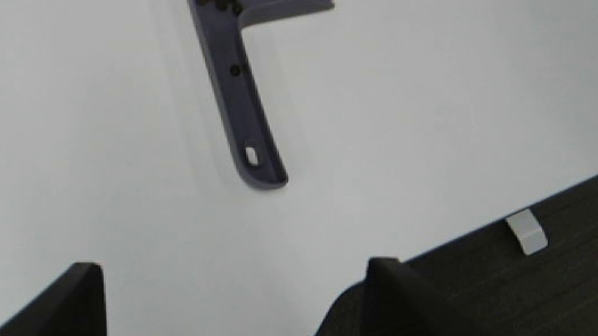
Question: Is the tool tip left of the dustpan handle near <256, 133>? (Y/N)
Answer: Y

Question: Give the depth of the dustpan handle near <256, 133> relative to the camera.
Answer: 370mm

